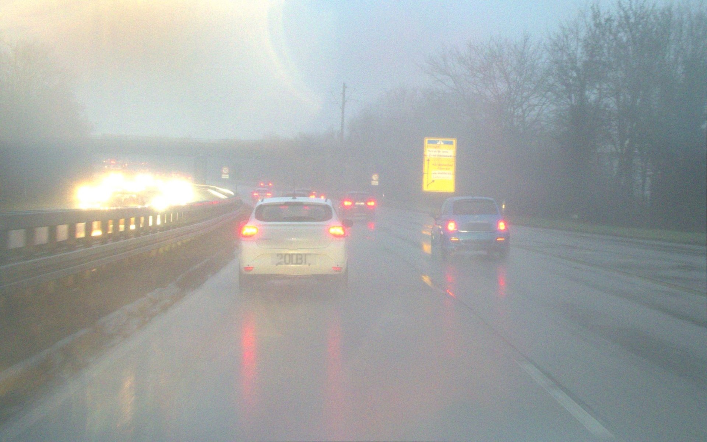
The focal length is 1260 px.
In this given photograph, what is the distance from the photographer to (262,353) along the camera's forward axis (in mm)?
18502

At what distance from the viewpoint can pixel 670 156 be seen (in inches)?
2474

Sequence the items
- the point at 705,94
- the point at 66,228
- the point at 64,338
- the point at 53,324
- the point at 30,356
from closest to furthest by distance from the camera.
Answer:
the point at 30,356 < the point at 64,338 < the point at 53,324 < the point at 66,228 < the point at 705,94

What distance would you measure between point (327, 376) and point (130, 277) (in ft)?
14.0

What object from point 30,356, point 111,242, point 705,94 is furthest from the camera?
point 705,94

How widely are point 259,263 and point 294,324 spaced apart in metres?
1.02

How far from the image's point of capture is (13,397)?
9.18 meters

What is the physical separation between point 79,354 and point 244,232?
6.98 metres

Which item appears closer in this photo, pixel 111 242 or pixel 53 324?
pixel 53 324

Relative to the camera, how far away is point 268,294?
731 inches

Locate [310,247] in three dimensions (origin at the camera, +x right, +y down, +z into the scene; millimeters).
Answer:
(-602, 450, 18604)

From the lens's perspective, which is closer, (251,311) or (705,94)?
(251,311)

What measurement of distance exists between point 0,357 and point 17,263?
3790 millimetres

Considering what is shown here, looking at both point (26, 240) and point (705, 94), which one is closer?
point (26, 240)

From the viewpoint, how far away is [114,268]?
2150 centimetres

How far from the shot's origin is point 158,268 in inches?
939

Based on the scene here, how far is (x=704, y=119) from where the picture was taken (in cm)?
6281

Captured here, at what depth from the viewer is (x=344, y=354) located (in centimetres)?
1858

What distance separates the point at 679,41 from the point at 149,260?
4455 centimetres

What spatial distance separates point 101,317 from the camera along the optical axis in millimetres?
14294

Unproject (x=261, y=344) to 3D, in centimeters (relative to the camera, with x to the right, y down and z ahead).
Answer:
(-132, 187, 1858)

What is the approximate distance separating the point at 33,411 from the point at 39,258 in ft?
23.7

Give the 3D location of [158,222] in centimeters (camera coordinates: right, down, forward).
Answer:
(-404, 12, 2645)
